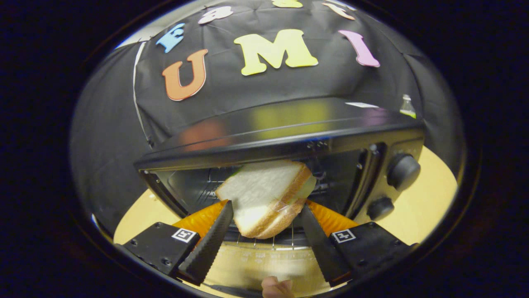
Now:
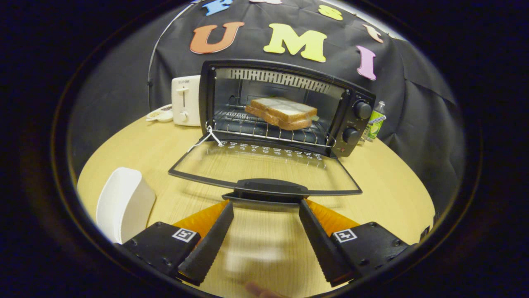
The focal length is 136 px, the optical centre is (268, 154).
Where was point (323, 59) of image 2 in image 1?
[314, 61]
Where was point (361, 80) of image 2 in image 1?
[366, 70]
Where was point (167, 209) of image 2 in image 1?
out of view
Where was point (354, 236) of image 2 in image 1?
on the gripper
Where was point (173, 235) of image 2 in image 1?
on the gripper
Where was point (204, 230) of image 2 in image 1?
on the gripper
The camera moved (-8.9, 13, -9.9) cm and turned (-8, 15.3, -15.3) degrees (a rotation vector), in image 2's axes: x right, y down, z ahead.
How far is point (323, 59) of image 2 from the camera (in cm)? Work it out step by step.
Match in image 1: (314, 61)
Lens distortion: too large to triangulate
Depth by eye: about 51.4 cm
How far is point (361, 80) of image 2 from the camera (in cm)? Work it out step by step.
Match in image 1: (366, 70)
Lens distortion: too large to triangulate
Depth by eye: about 54.5 cm
